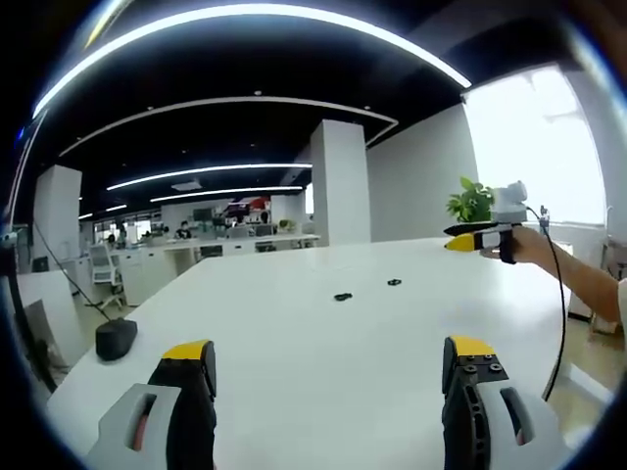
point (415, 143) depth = 2644 millimetres.
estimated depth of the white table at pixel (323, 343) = 224 millimetres.
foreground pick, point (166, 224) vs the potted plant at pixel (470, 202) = The potted plant at pixel (470, 202).
